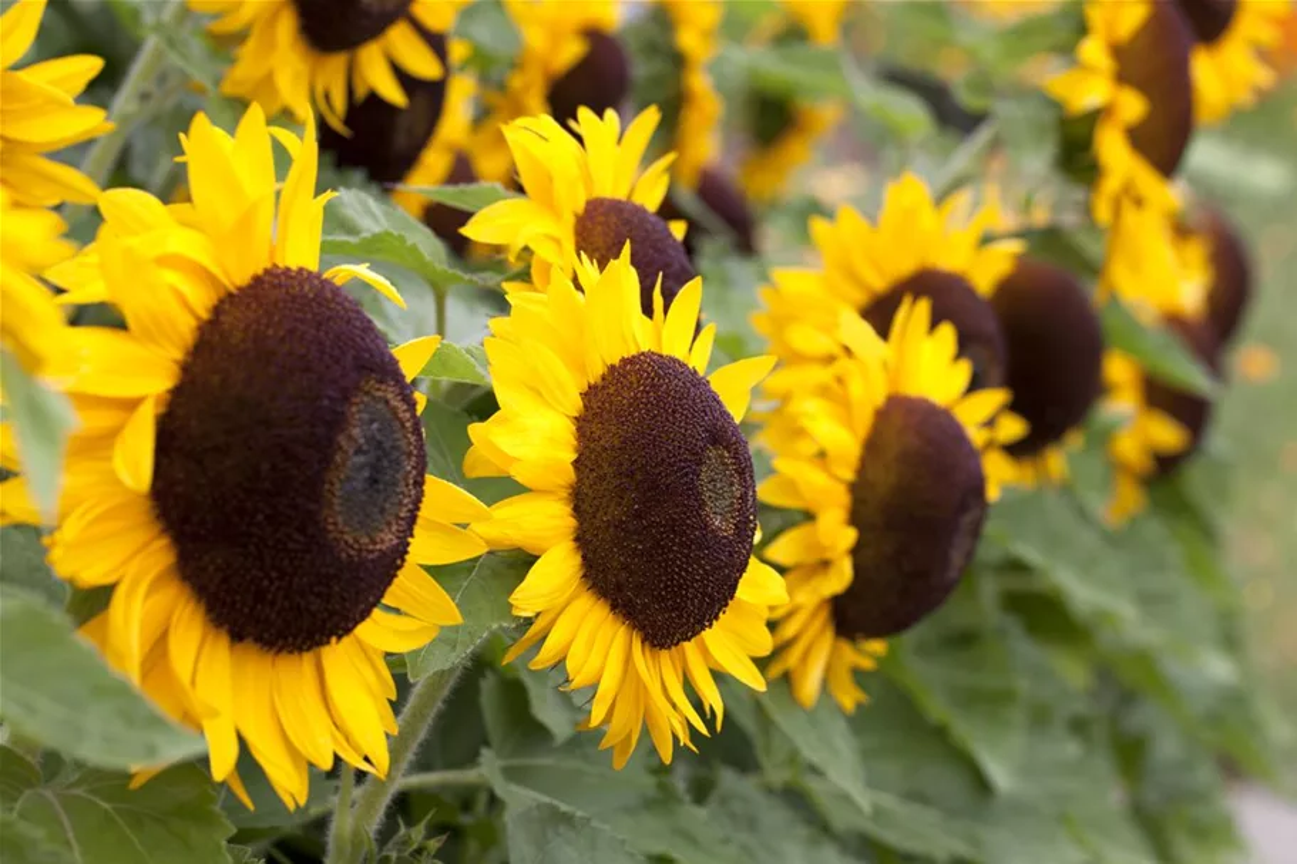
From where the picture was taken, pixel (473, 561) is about 70.0 centimetres away.
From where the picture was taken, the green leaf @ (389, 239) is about 75.4 centimetres away.
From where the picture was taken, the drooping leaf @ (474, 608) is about 68.6 centimetres away.
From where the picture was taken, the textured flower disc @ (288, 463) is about 61.2 centimetres away.
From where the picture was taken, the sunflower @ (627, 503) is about 69.8 centimetres away.
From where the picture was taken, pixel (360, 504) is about 63.2 centimetres away.
